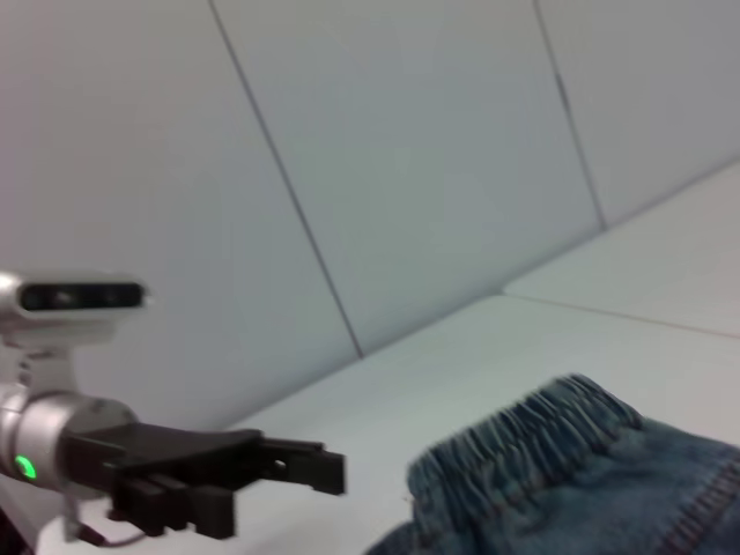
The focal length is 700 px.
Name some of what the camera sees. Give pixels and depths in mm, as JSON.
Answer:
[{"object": "shorts", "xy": [567, 468], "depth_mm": 373}]

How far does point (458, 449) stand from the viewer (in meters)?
0.388

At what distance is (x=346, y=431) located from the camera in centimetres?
67.8

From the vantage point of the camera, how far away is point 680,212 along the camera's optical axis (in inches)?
36.47

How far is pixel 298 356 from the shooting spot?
84.1cm

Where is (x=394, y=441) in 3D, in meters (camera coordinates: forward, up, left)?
(0.619, -0.143, -0.015)

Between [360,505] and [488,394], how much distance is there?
0.539 feet

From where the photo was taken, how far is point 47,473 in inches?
16.10

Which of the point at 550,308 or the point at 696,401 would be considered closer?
the point at 696,401

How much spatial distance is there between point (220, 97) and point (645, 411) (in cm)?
53.4

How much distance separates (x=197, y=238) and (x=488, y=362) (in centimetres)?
34.6

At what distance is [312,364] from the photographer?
0.849 metres

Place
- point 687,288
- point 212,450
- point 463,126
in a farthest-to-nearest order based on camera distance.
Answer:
point 463,126 → point 687,288 → point 212,450

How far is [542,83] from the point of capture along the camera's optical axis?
2.983 feet

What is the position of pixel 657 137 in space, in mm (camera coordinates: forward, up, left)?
(985, 198, -390)

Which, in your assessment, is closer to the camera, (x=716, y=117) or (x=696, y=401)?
(x=696, y=401)

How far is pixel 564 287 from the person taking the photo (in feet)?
2.720

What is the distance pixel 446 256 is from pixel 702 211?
32.8 centimetres
